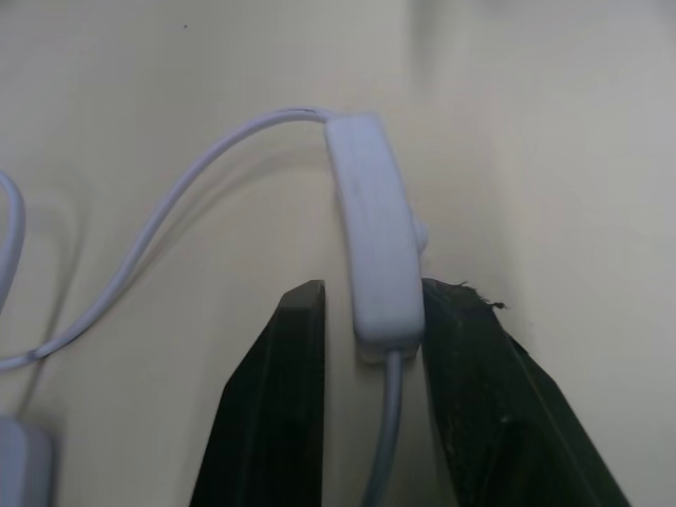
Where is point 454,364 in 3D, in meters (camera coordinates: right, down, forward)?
(0.020, 0.019, 0.071)

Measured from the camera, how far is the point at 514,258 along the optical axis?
10.5 cm

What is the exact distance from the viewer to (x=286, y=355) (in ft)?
0.241

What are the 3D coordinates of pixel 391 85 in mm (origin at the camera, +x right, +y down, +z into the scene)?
(19, -60, 147)

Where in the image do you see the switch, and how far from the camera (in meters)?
[375,244], 0.083 meters

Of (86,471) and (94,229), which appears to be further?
(94,229)

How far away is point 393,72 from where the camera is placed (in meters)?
0.150

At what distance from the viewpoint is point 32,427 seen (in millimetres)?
105

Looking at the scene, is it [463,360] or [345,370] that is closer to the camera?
[463,360]

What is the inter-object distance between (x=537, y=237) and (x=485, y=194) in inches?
0.72

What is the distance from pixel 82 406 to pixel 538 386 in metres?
0.116

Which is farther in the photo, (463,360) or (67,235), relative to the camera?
(67,235)

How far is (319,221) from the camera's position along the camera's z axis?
0.123 metres

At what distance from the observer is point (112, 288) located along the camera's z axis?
129 millimetres

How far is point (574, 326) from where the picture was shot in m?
0.094

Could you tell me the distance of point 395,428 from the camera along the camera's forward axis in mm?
86

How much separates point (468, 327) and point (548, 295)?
40 millimetres

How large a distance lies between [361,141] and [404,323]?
0.044 metres
